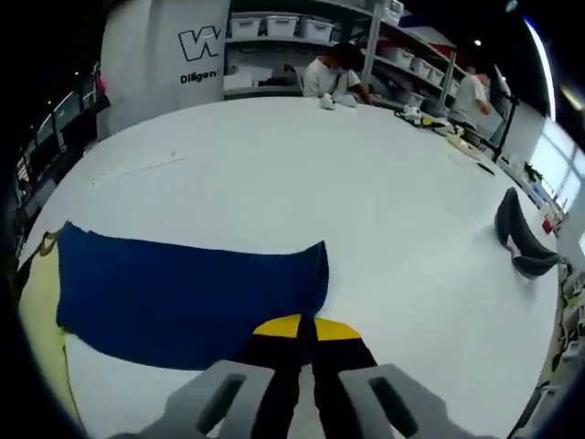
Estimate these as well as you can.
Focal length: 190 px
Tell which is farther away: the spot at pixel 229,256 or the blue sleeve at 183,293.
The more distant is the spot at pixel 229,256.
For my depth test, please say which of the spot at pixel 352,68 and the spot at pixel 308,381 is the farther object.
Farther: the spot at pixel 352,68
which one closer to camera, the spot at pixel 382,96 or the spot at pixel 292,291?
The spot at pixel 292,291 is nearer.
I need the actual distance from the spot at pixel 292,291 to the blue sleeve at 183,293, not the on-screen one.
Best guess: 8.4 cm.
